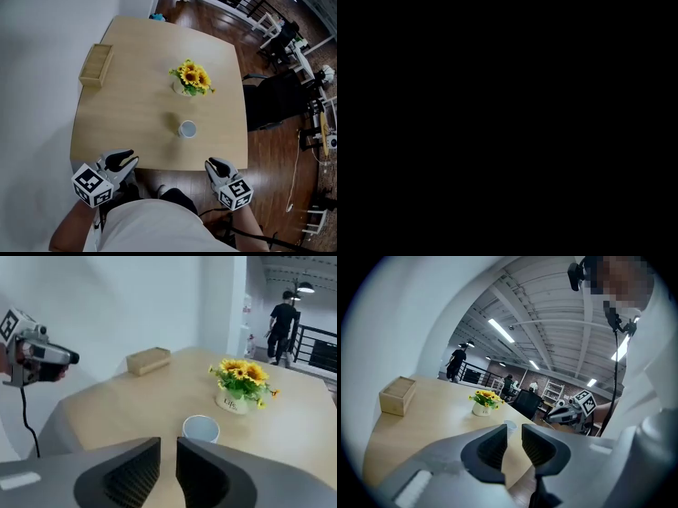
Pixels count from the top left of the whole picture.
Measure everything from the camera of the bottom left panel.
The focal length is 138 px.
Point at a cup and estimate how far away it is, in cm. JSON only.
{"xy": [201, 429], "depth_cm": 30.1}
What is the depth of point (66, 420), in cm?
52.2
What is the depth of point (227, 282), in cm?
102.4
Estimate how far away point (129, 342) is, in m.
0.706
